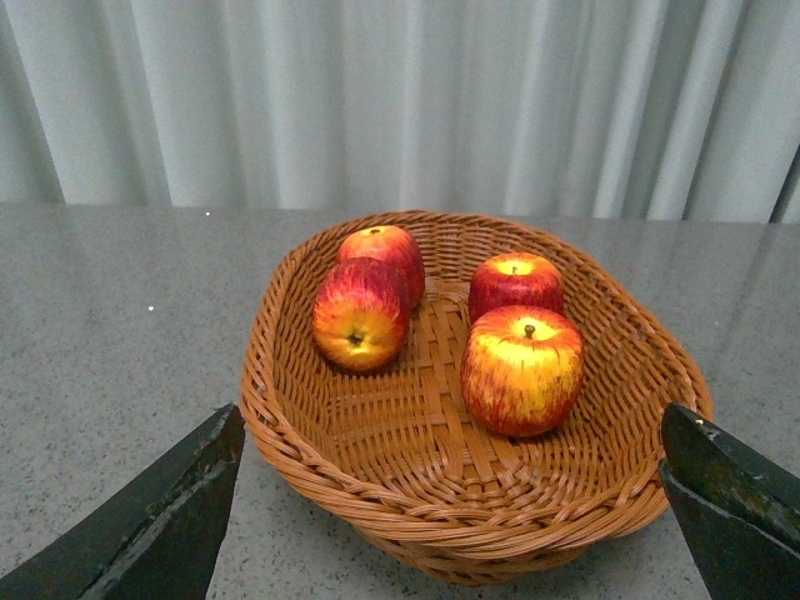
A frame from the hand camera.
[request] Camera view: the smaller apple near <515, 278> left or right of the gripper?
[reply] Right, I think.
[request] Teleop check — nudging the hand 12 inches forward, would it still be short of the smaller apple near <515, 278>? Return a boolean.
[reply] False
